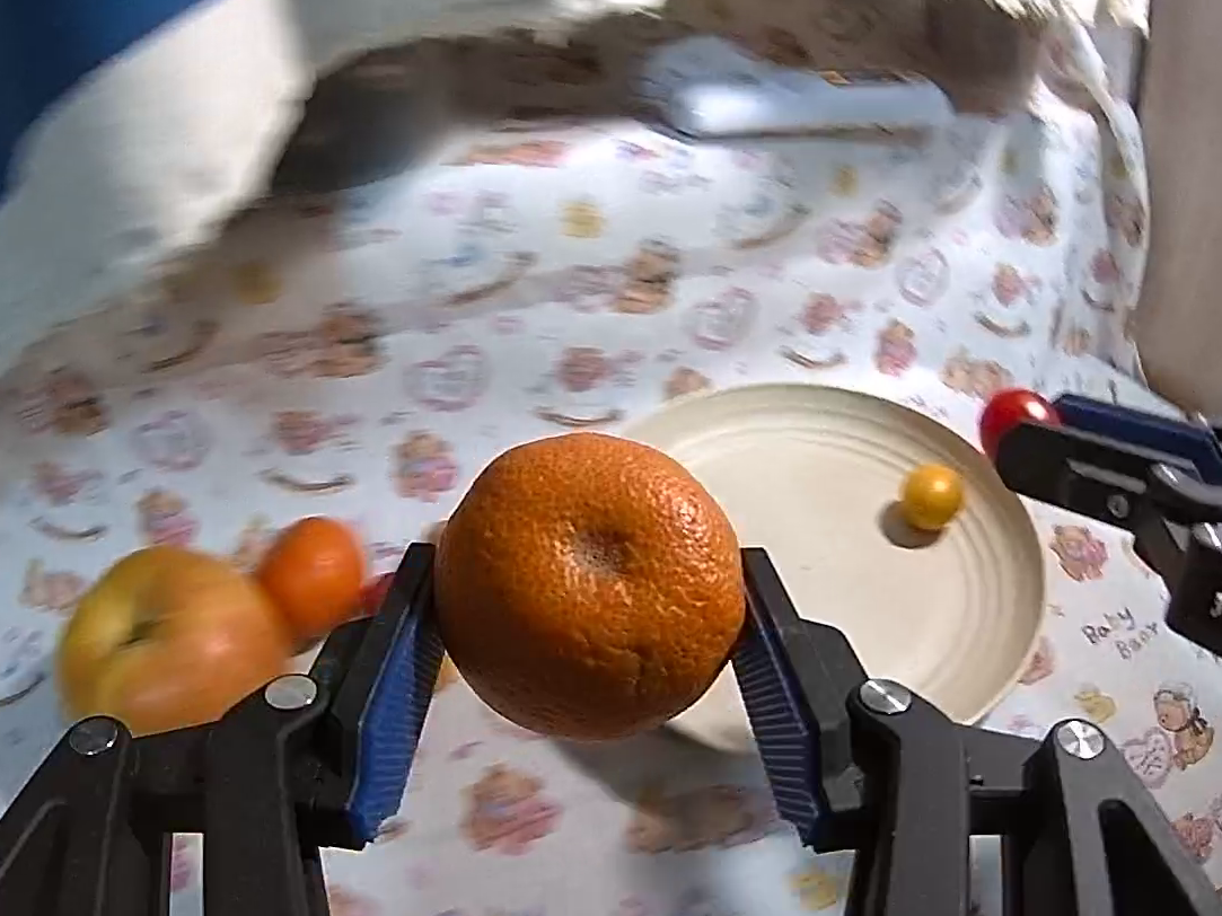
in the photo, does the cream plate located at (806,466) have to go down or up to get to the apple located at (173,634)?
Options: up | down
down

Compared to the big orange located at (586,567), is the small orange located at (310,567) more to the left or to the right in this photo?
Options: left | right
left

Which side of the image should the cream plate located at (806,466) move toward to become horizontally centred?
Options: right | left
left

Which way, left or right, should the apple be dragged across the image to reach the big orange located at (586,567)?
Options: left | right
right

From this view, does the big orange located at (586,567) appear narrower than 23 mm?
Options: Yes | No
No

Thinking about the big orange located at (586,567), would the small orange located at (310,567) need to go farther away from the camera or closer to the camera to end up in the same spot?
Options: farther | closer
closer

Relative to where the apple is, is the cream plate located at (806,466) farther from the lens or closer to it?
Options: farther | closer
farther

